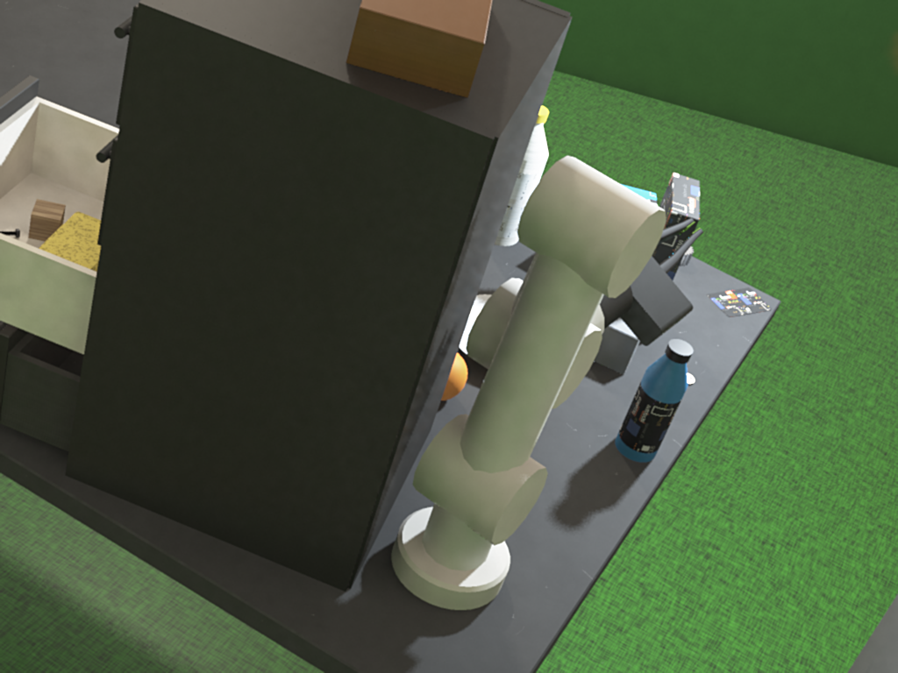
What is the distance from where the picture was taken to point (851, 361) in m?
3.90

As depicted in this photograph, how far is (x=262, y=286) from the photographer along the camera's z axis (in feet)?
4.46

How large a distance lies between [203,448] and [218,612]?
1.27m

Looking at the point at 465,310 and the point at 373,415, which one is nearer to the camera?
the point at 373,415

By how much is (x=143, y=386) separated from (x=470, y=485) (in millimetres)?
332

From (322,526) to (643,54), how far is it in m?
3.50

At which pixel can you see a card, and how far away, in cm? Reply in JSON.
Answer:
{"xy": [739, 302], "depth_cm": 217.6}

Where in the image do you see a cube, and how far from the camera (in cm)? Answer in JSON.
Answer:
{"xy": [46, 219], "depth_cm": 159.5}

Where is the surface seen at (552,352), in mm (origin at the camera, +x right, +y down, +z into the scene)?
(96, 15, 1403)

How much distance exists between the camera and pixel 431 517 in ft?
5.07

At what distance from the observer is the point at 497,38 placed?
4.497 ft

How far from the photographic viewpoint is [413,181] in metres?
1.26

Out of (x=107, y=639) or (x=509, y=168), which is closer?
(x=509, y=168)

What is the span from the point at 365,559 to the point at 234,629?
1164mm

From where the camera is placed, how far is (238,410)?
1444mm

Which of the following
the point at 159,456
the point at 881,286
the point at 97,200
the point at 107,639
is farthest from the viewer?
the point at 881,286

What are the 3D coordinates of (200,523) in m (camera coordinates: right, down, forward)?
(-0.253, 0.191, 1.538)

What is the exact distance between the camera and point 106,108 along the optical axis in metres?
2.14

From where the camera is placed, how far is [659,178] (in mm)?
4410
